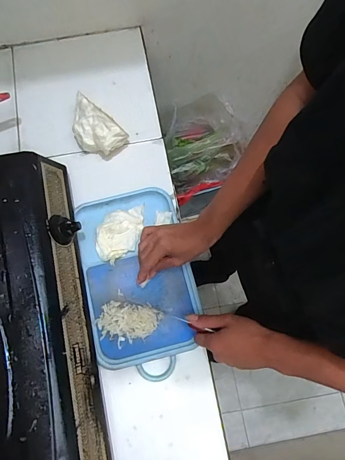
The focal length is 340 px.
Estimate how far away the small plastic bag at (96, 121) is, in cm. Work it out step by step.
Edge pixels: (75, 101), (128, 143)
Actual size ≈ 13.7 cm
Size in the image = sqrt((128 - 75)^2 + (143 - 101)^2) = 68 px
Depth = focal length * actual size / size in the image = 340 * 13.7 / 68 = 68.5 cm
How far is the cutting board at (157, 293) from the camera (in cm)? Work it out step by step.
Edge pixels: (125, 193), (157, 382)
Actual size ≈ 35.2 cm
Size in the image = sqrt((157 - 125)^2 + (382 - 193)^2) = 192 px
Depth = focal length * actual size / size in the image = 340 * 35.2 / 192 = 62.3 cm
